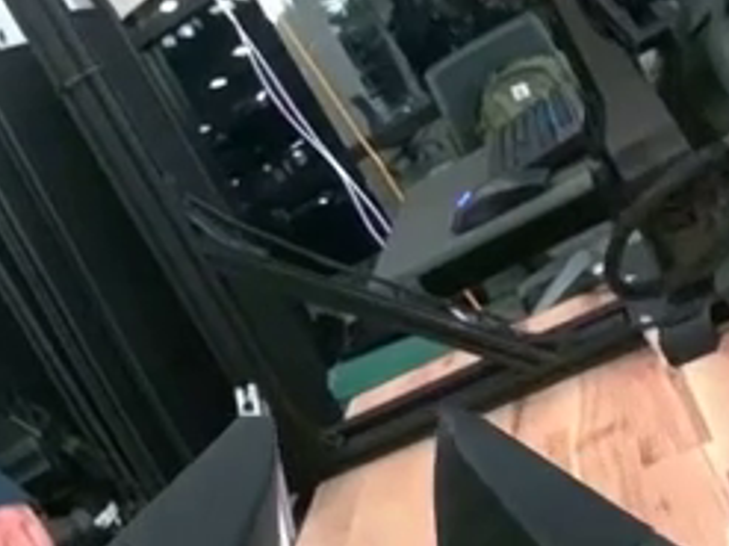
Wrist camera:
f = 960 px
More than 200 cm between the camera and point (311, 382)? No
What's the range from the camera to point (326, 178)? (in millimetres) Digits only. 3949
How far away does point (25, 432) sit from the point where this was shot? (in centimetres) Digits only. 89.9
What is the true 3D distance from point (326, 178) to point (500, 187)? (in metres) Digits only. 2.828
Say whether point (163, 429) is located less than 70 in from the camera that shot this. No
